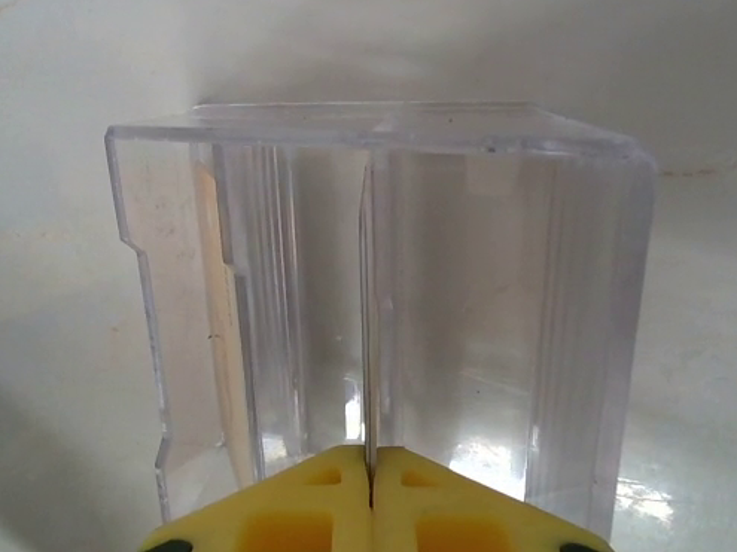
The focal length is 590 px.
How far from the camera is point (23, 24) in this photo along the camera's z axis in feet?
0.583

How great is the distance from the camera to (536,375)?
0.456 feet

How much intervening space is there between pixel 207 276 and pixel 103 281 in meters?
0.049

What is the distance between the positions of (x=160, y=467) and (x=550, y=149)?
17.3cm

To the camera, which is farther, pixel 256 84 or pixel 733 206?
pixel 256 84

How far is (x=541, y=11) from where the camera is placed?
116 millimetres

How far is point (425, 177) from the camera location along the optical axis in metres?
0.136

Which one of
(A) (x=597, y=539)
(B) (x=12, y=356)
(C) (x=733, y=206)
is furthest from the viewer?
(B) (x=12, y=356)

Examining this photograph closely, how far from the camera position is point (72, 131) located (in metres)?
0.182

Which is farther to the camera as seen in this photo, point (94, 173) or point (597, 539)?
point (94, 173)

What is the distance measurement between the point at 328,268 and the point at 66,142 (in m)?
0.100

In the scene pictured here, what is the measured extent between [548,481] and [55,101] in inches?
7.15

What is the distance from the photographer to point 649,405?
0.427 feet

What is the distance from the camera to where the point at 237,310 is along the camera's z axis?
0.170 meters

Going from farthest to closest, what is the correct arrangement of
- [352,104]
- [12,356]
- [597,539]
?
[12,356]
[352,104]
[597,539]

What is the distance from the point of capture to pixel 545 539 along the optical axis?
64mm

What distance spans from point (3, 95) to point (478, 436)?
0.185m

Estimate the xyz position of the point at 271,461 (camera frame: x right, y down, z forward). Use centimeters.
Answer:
(-3.0, 5.8, 18.3)

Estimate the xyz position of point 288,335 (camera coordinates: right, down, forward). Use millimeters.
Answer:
(-23, 17, 166)

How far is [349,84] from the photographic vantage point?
0.138 m

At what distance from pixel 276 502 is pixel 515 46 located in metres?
0.099

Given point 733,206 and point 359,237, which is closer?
point 733,206

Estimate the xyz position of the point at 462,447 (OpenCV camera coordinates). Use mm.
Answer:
(24, 45, 153)
